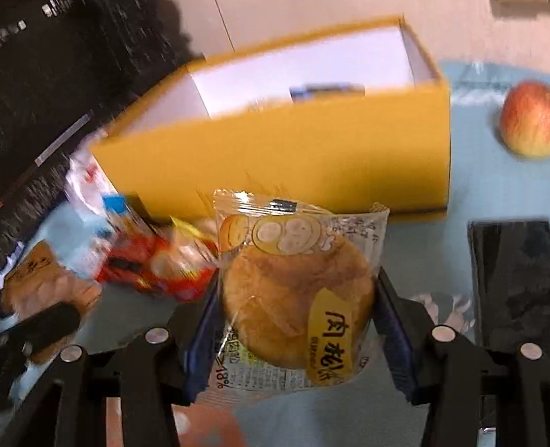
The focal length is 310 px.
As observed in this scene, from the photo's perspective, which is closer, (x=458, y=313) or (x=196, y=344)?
(x=196, y=344)

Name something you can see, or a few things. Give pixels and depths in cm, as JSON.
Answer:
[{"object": "wrapped pastry", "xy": [295, 296], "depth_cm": 9.9}]

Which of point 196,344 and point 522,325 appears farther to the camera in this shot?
point 522,325

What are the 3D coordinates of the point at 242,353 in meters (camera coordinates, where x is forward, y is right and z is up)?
(0.102, -0.012, -0.045)

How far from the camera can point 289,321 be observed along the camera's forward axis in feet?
0.321

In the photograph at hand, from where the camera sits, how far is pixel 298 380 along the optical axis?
0.105 meters

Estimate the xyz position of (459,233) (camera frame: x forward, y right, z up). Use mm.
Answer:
(215, 144, -10)

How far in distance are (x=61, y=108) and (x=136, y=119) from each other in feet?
0.813

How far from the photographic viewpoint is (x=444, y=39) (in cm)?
37.8

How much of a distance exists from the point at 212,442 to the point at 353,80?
41.7 centimetres

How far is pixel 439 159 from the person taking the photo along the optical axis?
0.187 meters

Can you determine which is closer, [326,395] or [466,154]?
[326,395]

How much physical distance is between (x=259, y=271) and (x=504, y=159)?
28.5 centimetres

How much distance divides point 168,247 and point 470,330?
0.253 m

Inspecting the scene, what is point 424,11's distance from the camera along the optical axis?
0.358 meters

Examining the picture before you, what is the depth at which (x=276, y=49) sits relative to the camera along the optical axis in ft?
1.207

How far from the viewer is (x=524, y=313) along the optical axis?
0.144m

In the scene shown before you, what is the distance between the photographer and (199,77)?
43.0cm
